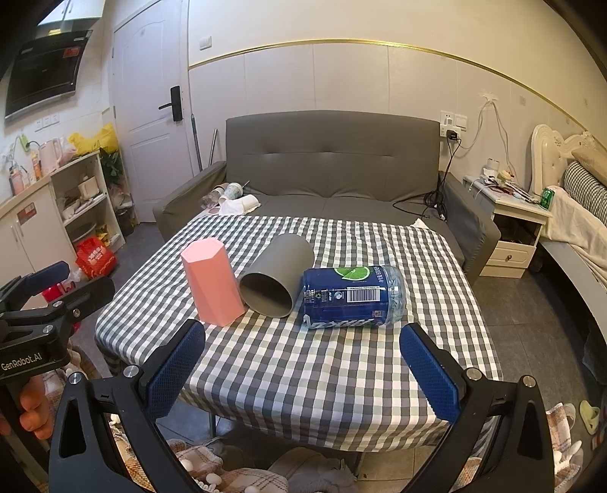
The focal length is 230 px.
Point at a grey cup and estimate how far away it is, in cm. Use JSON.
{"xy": [276, 278], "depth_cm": 25.0}
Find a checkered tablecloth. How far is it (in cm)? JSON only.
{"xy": [303, 379], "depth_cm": 21.3}
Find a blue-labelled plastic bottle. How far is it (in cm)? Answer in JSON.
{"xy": [350, 296], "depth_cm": 23.4}
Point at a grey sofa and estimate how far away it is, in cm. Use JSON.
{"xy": [334, 167], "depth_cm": 111.9}
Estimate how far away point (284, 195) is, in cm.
120.8
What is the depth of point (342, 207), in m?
1.063
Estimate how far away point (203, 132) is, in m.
1.257
